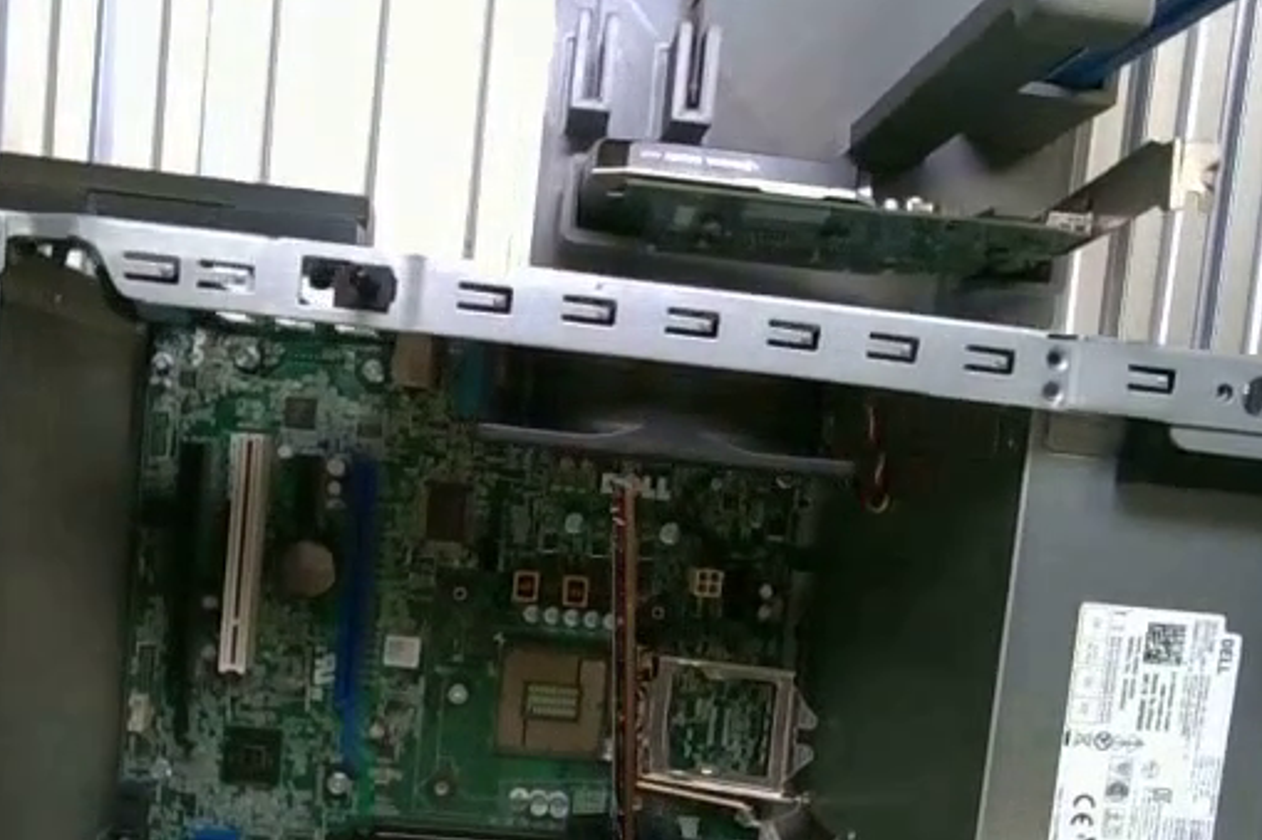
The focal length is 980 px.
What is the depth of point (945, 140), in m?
0.348
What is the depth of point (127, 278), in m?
0.200
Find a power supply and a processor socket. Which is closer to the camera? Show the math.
Power supply: at (1151, 734), depth ≈ 23.9 cm
Processor socket: at (717, 717), depth ≈ 37.5 cm
Depths: 23.9 < 37.5
Closer: power supply
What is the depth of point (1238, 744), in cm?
24.1
